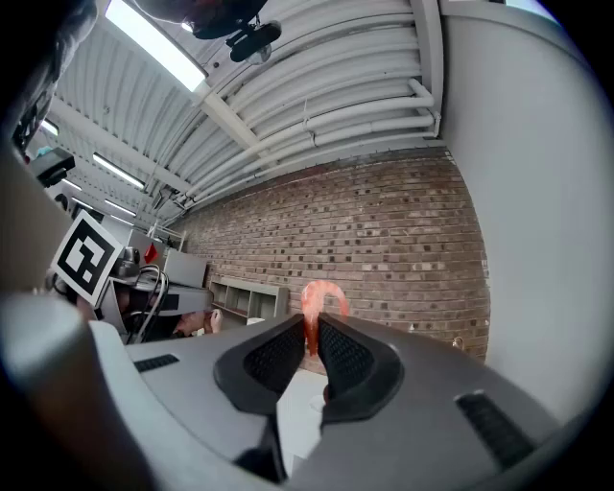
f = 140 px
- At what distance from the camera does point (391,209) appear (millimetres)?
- 939 mm
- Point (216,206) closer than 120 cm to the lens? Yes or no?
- no
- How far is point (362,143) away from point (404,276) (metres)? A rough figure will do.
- 1.12 m
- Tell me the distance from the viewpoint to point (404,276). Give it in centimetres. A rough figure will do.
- 78 cm
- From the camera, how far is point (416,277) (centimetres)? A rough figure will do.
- 74 cm
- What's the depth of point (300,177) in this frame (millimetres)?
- 1453 mm
